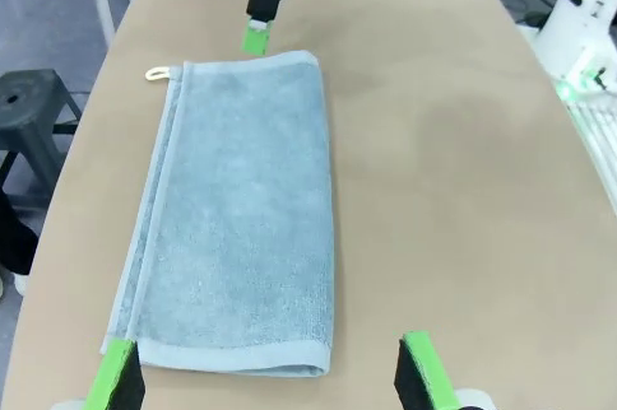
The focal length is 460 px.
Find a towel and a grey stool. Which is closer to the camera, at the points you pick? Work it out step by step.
Towel: at (226, 288), depth ≈ 36.8 cm
Grey stool: at (13, 117), depth ≈ 115.9 cm
Depths: 36.8 < 115.9
Answer: towel
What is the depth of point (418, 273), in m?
0.378
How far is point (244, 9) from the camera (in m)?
0.606
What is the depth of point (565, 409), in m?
0.304
